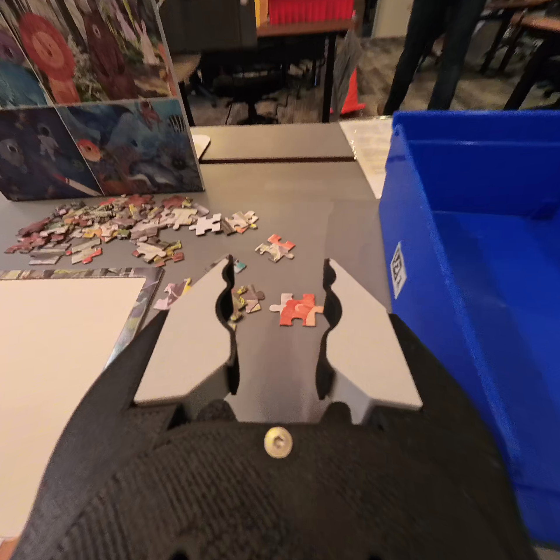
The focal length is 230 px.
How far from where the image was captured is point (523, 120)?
21.4 centimetres

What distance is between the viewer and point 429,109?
1858 mm

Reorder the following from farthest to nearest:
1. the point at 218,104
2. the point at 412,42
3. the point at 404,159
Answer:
the point at 218,104 > the point at 412,42 > the point at 404,159

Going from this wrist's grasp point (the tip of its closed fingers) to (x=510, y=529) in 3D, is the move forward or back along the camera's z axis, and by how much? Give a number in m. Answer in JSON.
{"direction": "back", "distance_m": 0.111}

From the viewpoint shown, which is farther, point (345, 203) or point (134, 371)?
point (345, 203)

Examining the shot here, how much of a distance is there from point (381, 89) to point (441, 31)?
1.404 m

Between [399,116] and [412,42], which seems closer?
[399,116]

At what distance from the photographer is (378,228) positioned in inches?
10.95

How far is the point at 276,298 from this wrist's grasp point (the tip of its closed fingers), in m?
0.077

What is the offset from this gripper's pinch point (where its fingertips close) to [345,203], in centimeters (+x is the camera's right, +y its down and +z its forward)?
(8.8, -8.8, 16.1)

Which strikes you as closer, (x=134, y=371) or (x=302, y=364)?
(x=134, y=371)

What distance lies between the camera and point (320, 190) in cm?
33.6

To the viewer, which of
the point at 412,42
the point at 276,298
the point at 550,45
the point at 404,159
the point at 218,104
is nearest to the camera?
the point at 404,159

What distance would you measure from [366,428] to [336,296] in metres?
0.055

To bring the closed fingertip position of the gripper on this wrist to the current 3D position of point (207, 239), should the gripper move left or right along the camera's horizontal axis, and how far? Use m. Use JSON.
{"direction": "left", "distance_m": 0.086}

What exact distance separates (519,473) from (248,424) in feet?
0.604

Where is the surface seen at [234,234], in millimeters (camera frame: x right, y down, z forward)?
(-56, -55, 285)

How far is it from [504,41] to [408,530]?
5.370 m

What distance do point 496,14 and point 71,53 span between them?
4.647m

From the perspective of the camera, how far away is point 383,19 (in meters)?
4.732

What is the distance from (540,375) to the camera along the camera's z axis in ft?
0.547

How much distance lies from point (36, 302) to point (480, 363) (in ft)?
1.130

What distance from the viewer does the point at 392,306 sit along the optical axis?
205 mm

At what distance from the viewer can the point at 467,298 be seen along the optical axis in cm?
20.9

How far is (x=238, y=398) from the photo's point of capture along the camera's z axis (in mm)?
169

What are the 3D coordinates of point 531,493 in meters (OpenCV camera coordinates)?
(0.113, 0.096, 0.105)

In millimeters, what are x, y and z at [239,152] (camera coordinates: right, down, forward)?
(-74, -232, 428)
